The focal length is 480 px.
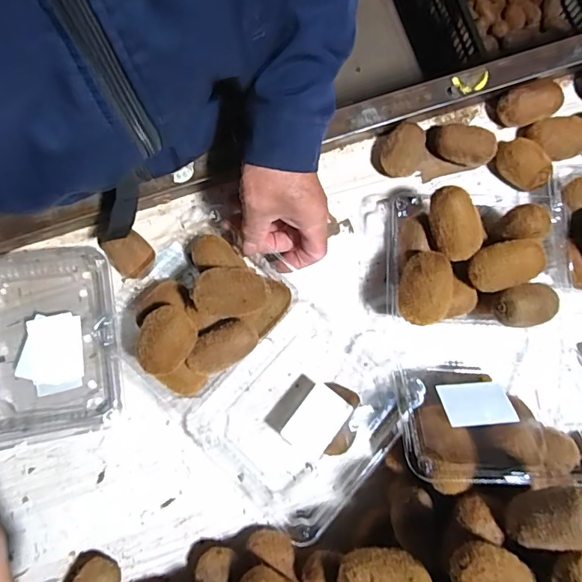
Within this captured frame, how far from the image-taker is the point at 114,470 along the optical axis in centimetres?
46.1

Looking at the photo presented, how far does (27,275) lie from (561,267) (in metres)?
0.508

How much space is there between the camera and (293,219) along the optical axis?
38.9cm

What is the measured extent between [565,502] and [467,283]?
18.5cm

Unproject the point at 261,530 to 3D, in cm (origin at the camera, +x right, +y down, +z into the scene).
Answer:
(-2.7, 21.5, 44.7)

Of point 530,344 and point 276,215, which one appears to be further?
point 530,344

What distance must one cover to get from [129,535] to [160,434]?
93mm

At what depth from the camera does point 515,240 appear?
41.3 centimetres

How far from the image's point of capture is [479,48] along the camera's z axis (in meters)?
1.011

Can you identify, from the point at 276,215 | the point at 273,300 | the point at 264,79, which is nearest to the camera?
the point at 264,79

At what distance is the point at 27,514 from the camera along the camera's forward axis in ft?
1.496

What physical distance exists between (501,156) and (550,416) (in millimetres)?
257

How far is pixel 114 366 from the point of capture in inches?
18.20

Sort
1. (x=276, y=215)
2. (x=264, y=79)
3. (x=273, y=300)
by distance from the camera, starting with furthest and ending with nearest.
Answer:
(x=273, y=300) > (x=276, y=215) > (x=264, y=79)

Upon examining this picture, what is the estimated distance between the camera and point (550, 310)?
423 mm

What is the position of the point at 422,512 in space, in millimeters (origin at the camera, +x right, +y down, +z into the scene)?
(105, 176, 395)

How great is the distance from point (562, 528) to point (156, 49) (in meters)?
0.373

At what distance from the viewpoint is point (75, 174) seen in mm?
299

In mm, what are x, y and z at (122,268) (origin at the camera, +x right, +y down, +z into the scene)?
(-160, -23, 452)

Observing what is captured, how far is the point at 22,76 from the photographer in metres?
0.228

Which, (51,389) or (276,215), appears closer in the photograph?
(276,215)

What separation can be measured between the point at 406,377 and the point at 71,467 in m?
0.323

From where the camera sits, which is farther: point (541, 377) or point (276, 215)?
point (541, 377)
